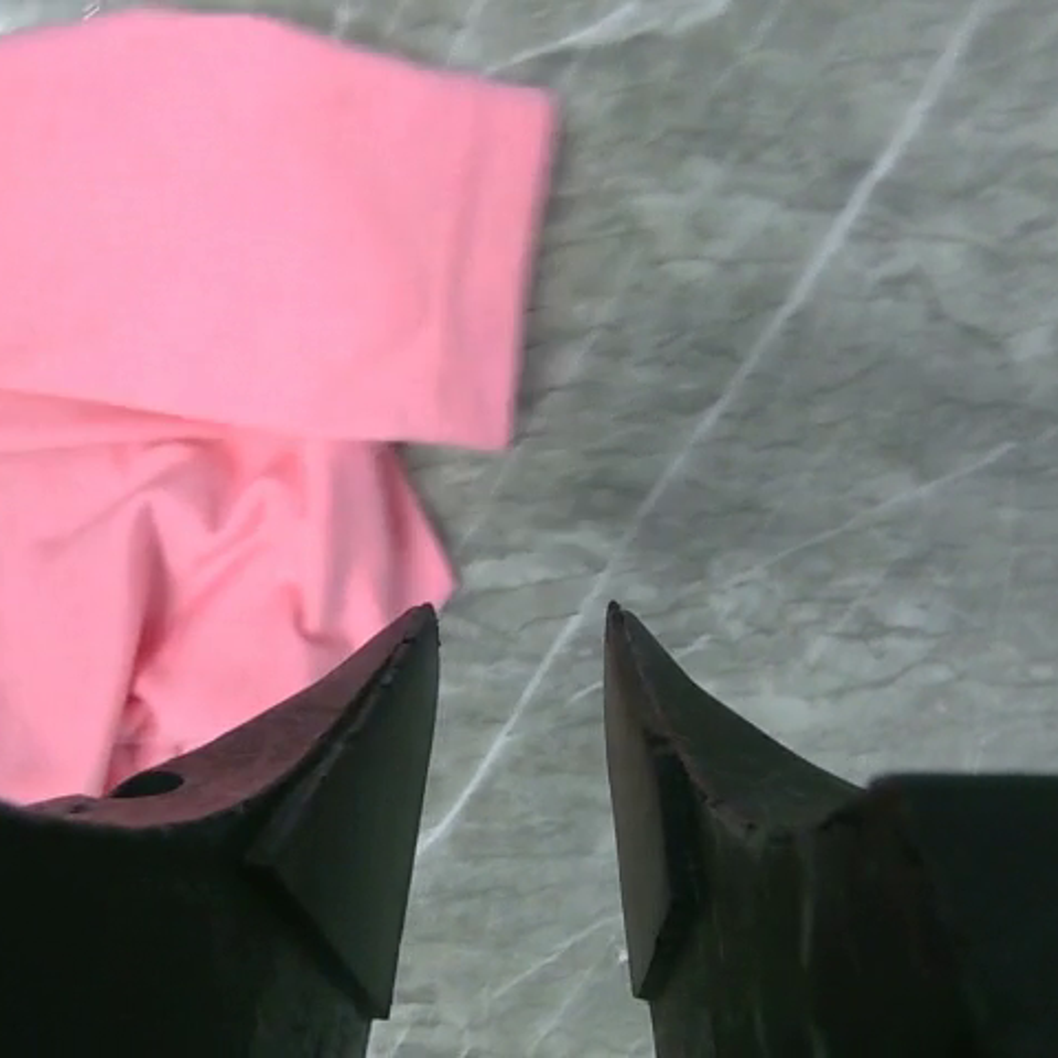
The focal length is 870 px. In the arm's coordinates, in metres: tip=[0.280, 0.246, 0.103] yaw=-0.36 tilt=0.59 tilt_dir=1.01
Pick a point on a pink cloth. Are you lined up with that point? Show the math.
Pink cloth: pixel (162, 263)
Where the gripper would land: (487, 497)
Gap right in the picture ≈ -0.071 m
Gap up in the picture ≈ 0.061 m
Picture right, in the arm's axes = (cos(yaw), sin(yaw)) = (cos(-0.36), sin(-0.36)) = (0.936, -0.352)
Picture up, in the arm's axes = (-sin(yaw), cos(yaw)) = (0.352, 0.936)
Move = gap right × picture right + gap up × picture up = -0.071 × (0.936, -0.352) + 0.061 × (0.352, 0.936) = (-0.045, 0.082) m
New position = tip + move = (0.280, 0.246) + (-0.045, 0.082) = (0.235, 0.328) m
Distance to move = √((-0.045)² + 0.082²) = 0.094 m
Lined up (within 0.02 m)? 0.094 ≥ 0.02, so no
